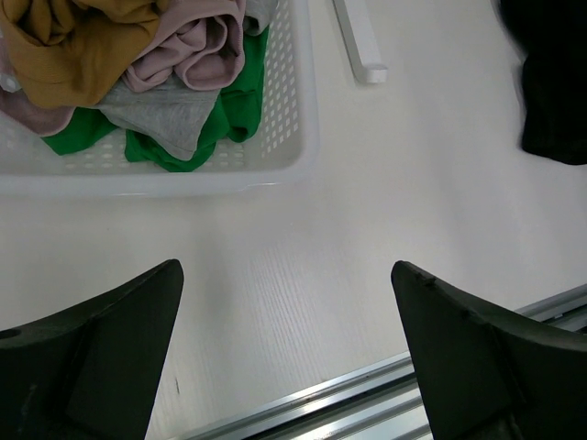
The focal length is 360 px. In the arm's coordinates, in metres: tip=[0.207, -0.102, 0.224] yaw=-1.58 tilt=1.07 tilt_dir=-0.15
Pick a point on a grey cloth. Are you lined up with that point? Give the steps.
Grey cloth: at (170, 112)
Going straight down, the gripper lands at: (238, 281)
Offset right in the image ≈ -0.068 m
Offset up in the image ≈ 0.131 m
Image right, in the arm's axes = (cos(yaw), sin(yaw)) = (cos(-1.58), sin(-1.58)) = (-0.009, -1.000)
Image up, in the arm's axes = (-sin(yaw), cos(yaw)) = (1.000, -0.009)
Move = offset right × image right + offset up × image up = -0.068 × (-0.009, -1.000) + 0.131 × (1.000, -0.009) = (0.132, 0.067) m
Target = tip + move = (0.207, -0.102) + (0.132, 0.067) = (0.339, -0.035) m
Distance to move = √(0.132² + 0.067²) = 0.148 m
Lined up (within 0.02 m)? 0.148 ≥ 0.02, so no
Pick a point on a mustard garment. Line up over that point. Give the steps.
Mustard garment: at (71, 48)
Going straight down, the gripper lands at: (238, 281)
Offset right in the image ≈ -0.137 m
Offset up in the image ≈ 0.162 m
Image right, in the arm's axes = (cos(yaw), sin(yaw)) = (cos(-1.58), sin(-1.58)) = (-0.009, -1.000)
Image up, in the arm's axes = (-sin(yaw), cos(yaw)) = (1.000, -0.009)
Move = offset right × image right + offset up × image up = -0.137 × (-0.009, -1.000) + 0.162 × (1.000, -0.009) = (0.163, 0.136) m
Target = tip + move = (0.207, -0.102) + (0.163, 0.136) = (0.370, 0.034) m
Distance to move = √(0.163² + 0.136²) = 0.212 m
Lined up before moving (within 0.02 m)? 0.212 ≥ 0.02, so no
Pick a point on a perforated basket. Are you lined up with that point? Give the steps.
Perforated basket: at (278, 156)
Going straight down, the gripper lands at: (238, 281)
Offset right in the image ≈ 0.024 m
Offset up in the image ≈ 0.108 m
Image right, in the arm's axes = (cos(yaw), sin(yaw)) = (cos(-1.58), sin(-1.58)) = (-0.009, -1.000)
Image up, in the arm's axes = (-sin(yaw), cos(yaw)) = (1.000, -0.009)
Move = offset right × image right + offset up × image up = 0.024 × (-0.009, -1.000) + 0.108 × (1.000, -0.009) = (0.108, -0.025) m
Target = tip + move = (0.207, -0.102) + (0.108, -0.025) = (0.315, -0.127) m
Distance to move = √(0.108² + (-0.025)²) = 0.111 m
Lined up (within 0.02 m)? 0.111 ≥ 0.02, so no
